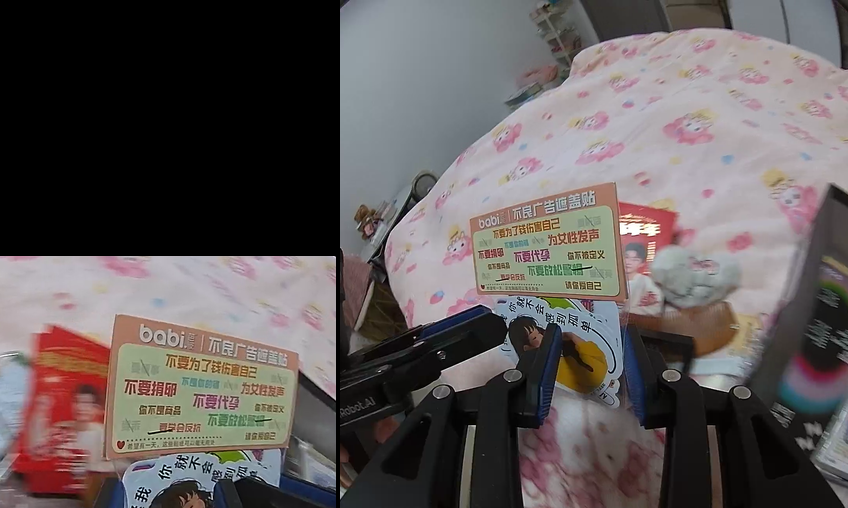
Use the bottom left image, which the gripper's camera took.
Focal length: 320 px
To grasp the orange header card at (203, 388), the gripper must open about 5 cm.
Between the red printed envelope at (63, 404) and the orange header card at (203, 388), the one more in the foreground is the orange header card.
